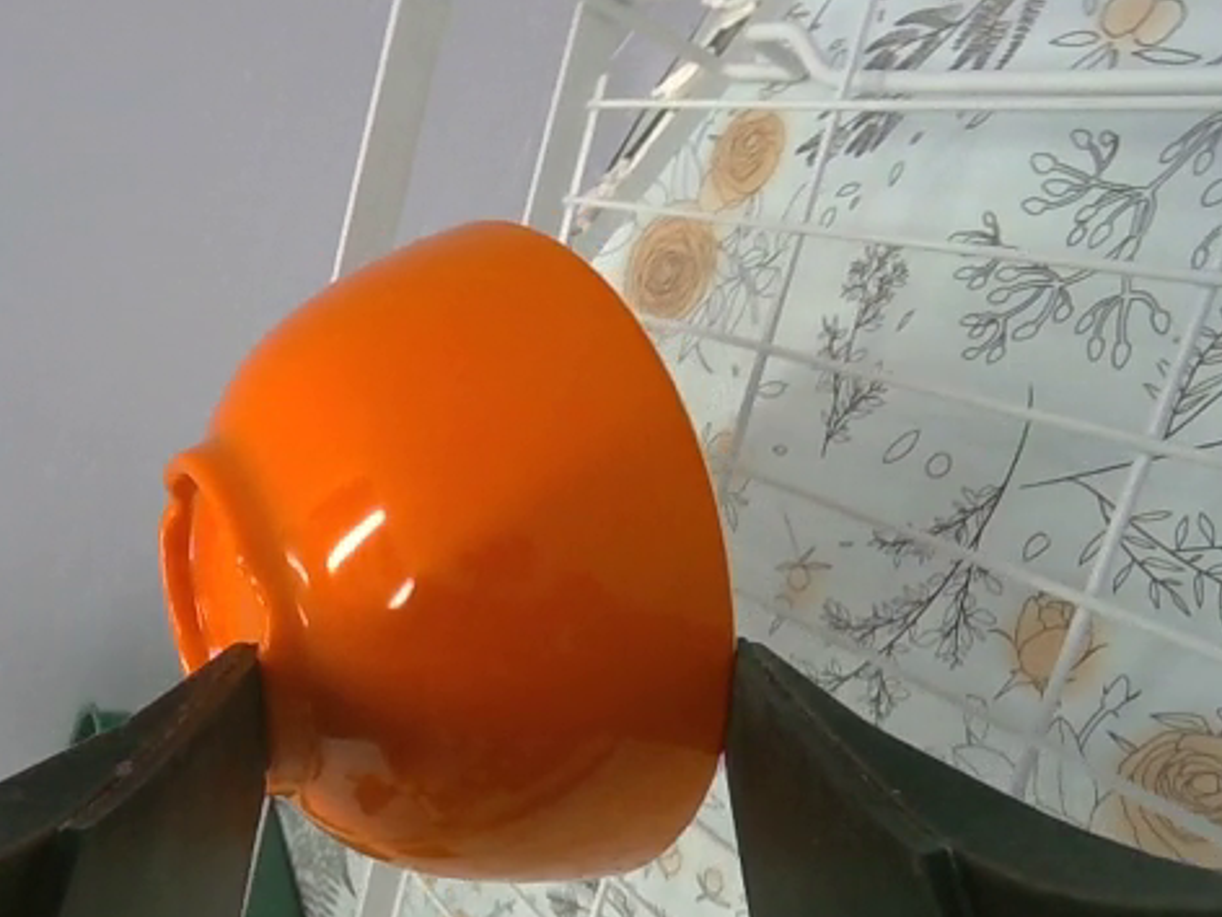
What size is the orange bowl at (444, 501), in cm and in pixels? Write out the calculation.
True size ≈ 9.3 cm
Edges: (349, 278), (548, 876)
Apparent size = √((548 - 349)² + (876 - 278)²) = 630 px
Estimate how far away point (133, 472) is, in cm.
42.8
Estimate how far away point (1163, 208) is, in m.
0.20
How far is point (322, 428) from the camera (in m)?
0.14
